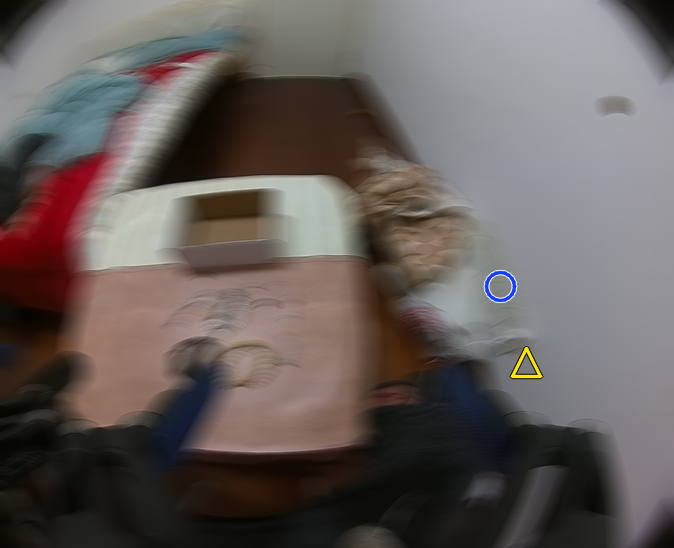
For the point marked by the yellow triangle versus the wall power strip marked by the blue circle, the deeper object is the wall power strip marked by the blue circle.
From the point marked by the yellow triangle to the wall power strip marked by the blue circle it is 24.7 cm.
